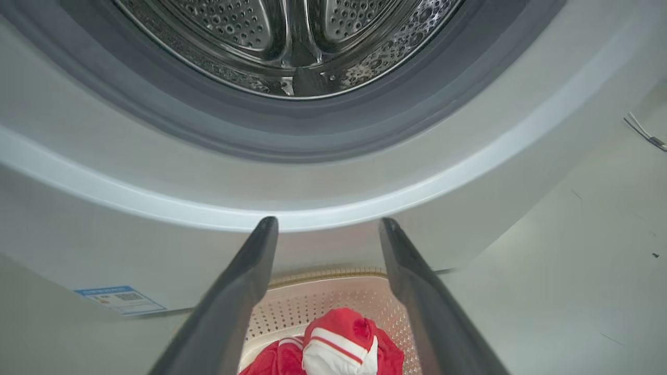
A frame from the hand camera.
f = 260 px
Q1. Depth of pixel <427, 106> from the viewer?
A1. approximately 0.195 meters

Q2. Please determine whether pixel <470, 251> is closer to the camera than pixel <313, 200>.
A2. no

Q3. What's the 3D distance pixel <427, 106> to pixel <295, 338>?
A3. approximately 0.333 meters

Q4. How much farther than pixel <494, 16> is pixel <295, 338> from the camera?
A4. approximately 0.181 meters

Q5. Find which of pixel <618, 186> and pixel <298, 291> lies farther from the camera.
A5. pixel <618, 186>

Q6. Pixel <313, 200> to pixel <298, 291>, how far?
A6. approximately 0.138 meters

